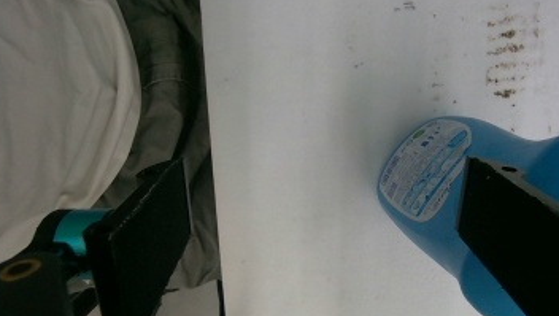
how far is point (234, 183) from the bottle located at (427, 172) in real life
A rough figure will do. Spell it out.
sixteen centimetres
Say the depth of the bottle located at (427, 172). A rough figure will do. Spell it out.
twenty centimetres
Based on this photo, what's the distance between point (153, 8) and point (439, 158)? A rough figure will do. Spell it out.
twenty-nine centimetres
